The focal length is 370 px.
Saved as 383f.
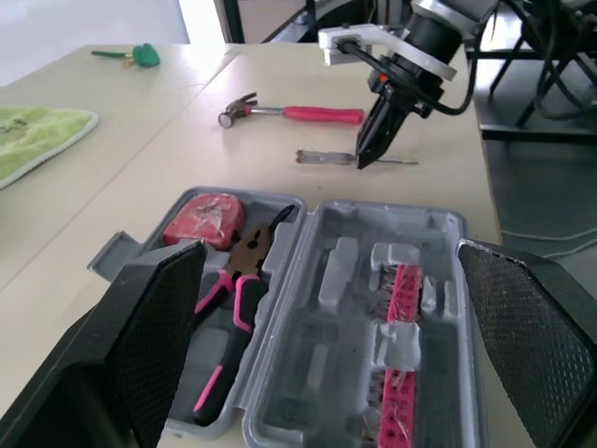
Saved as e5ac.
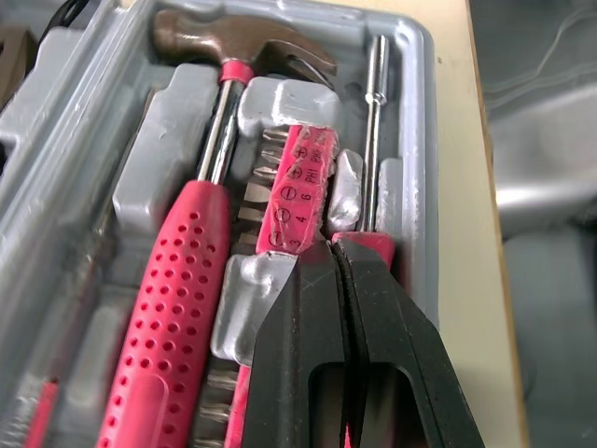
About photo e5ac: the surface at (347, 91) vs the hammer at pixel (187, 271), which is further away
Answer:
the surface at (347, 91)
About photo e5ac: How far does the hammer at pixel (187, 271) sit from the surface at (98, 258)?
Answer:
around 29 millimeters
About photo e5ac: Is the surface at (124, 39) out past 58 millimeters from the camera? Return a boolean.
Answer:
true
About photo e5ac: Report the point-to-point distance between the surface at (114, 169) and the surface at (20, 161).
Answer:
around 24 millimeters
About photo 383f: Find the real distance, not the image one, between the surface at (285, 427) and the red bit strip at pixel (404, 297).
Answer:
around 108 millimeters
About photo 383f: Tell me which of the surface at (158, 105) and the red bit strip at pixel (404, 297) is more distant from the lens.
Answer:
the surface at (158, 105)
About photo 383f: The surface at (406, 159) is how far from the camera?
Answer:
around 383 millimeters
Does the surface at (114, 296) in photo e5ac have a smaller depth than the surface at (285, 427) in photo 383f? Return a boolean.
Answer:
true
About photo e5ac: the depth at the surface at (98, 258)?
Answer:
around 107 millimeters
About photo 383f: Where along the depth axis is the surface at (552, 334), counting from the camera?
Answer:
around 65 millimeters
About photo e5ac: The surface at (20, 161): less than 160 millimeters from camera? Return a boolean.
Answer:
true
